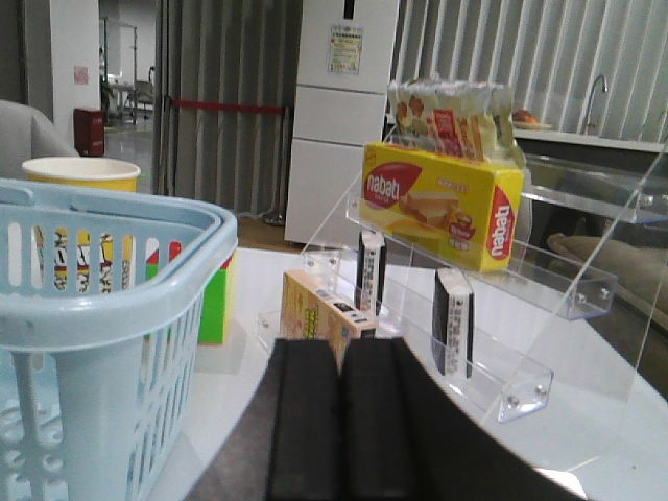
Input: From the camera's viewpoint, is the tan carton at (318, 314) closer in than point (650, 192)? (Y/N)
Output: N
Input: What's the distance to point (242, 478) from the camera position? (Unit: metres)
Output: 0.070 m
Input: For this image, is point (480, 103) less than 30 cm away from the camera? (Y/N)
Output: N
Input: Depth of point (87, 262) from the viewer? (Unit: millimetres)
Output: 431 mm
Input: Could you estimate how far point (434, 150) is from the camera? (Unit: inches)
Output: 22.1 in
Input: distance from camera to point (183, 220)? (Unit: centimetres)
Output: 42.2 cm
